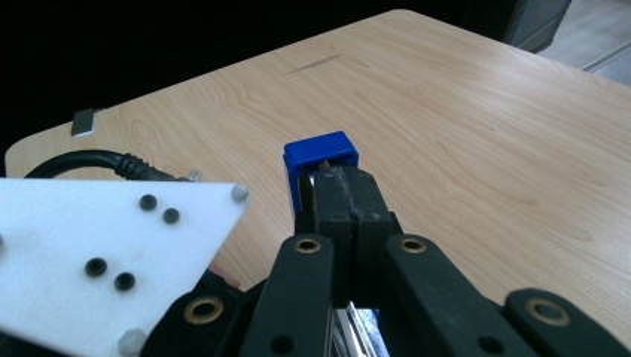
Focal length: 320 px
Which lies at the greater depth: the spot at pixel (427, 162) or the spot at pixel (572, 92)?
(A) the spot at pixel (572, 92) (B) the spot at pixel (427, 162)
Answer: (A)
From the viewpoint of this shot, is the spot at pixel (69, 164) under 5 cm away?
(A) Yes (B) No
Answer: (B)
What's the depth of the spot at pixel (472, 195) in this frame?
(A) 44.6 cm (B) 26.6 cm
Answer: (B)
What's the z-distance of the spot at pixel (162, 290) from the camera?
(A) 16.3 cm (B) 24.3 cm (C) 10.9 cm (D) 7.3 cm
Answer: (D)
